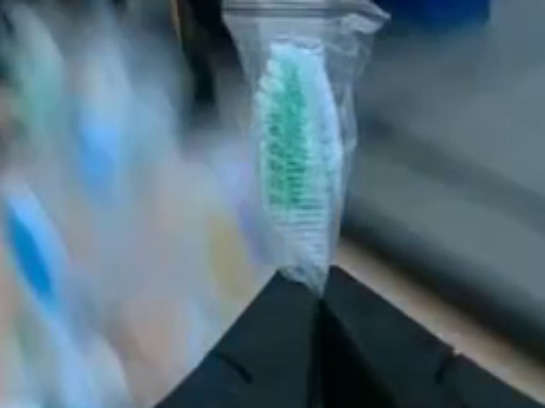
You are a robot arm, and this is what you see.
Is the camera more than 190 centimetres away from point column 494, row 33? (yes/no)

Yes

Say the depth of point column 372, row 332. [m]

0.081 metres

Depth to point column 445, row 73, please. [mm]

2577 millimetres

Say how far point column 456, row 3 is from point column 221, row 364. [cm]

320.8 centimetres

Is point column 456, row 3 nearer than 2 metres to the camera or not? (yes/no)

No

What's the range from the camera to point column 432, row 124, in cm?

226.2 centimetres

